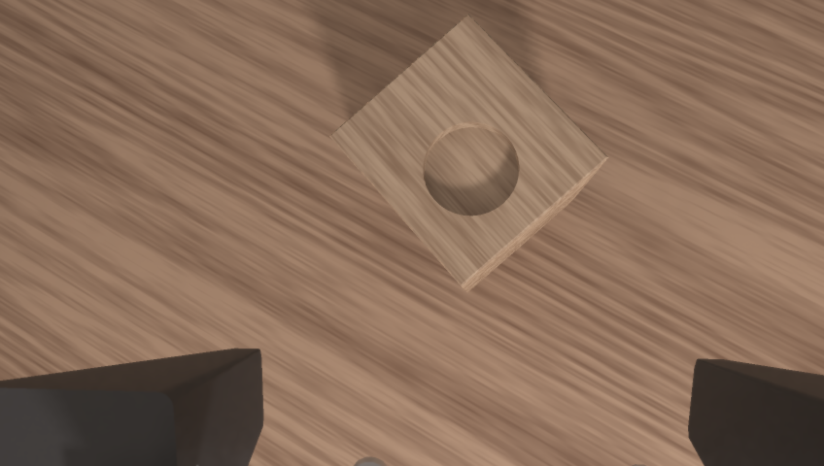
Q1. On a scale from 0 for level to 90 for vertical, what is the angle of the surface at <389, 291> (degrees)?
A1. 0 deg

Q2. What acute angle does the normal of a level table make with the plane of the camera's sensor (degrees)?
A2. 80 deg

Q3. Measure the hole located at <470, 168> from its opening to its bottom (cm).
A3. 0.6 cm

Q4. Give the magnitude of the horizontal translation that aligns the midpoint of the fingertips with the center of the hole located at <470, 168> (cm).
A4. 6.0 cm

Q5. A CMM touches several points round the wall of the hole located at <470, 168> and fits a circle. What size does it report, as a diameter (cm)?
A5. 2.9 cm

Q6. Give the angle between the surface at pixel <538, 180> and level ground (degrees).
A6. 0 deg

